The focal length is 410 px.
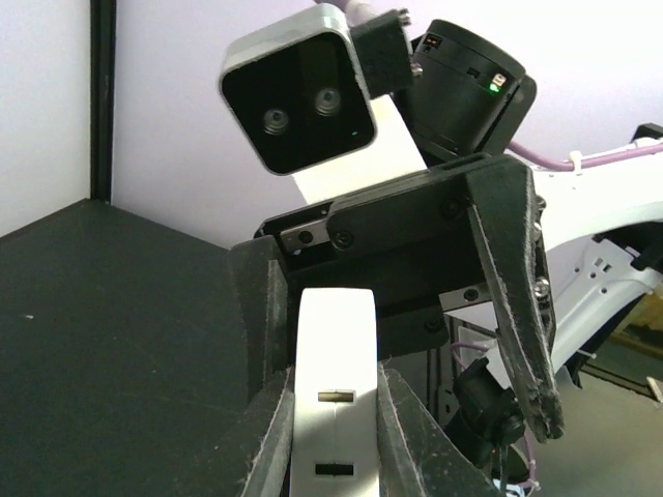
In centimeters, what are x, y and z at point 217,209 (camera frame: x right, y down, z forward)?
(-22.8, -8.3, 80.3)

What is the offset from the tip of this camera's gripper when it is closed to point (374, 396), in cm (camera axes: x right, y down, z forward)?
(0.8, -0.5, -1.6)

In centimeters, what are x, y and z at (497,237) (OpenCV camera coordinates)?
(4.8, -0.4, 11.7)

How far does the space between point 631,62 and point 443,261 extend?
0.622m

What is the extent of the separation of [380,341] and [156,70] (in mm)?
730

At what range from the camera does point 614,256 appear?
0.399m

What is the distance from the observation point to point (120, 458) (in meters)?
0.422

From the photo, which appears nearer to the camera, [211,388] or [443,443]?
[443,443]

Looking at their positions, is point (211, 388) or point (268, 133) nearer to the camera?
point (268, 133)

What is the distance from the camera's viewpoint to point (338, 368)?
0.082 meters

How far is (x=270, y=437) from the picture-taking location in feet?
0.212

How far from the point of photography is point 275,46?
0.115 m

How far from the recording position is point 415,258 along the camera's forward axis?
15.7cm

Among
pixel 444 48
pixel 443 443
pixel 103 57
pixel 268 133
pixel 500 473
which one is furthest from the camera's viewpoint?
pixel 103 57

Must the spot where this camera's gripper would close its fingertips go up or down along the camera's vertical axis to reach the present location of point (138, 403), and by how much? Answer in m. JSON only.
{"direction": "down", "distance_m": 0.146}

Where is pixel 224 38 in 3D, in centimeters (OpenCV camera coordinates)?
(-17.8, -35.2, 66.7)

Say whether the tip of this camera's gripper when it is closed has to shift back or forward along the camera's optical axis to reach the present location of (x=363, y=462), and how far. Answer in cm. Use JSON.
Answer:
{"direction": "back", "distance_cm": 3.7}

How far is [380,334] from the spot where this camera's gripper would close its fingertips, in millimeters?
76

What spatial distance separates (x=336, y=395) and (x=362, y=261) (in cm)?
8.5

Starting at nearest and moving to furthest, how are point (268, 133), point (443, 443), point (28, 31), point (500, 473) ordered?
point (443, 443)
point (268, 133)
point (500, 473)
point (28, 31)

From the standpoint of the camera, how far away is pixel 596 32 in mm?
563

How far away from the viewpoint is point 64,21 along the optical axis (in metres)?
0.635

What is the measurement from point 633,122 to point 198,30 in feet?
2.288

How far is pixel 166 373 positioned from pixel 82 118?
518 millimetres

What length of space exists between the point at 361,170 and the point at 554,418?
108 mm

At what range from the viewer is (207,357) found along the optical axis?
1.850 ft

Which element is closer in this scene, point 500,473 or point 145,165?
point 500,473
